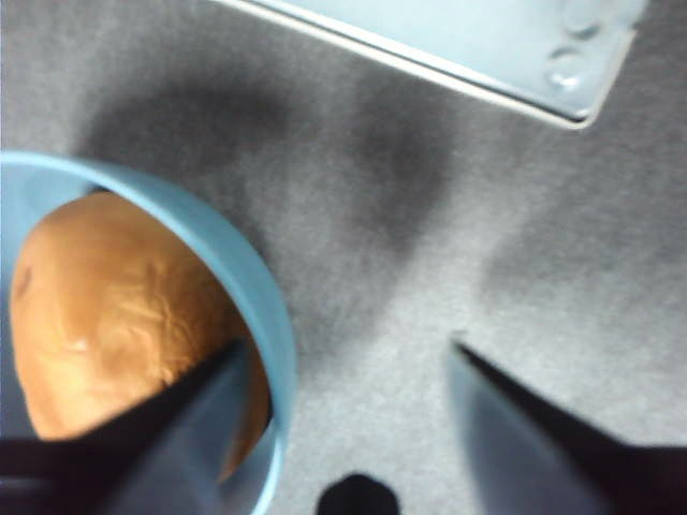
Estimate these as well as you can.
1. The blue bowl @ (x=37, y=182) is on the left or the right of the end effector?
The answer is left.
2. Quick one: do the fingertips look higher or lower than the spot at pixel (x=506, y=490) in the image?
The fingertips are higher in the image.
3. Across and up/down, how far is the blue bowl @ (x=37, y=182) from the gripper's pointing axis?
Move 0.085 m left and 0.044 m up.
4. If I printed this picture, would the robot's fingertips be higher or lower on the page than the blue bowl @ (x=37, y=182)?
In the picture, the robot's fingertips appear lower than the blue bowl @ (x=37, y=182).
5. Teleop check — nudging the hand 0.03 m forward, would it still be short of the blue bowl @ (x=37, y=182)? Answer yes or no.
No.
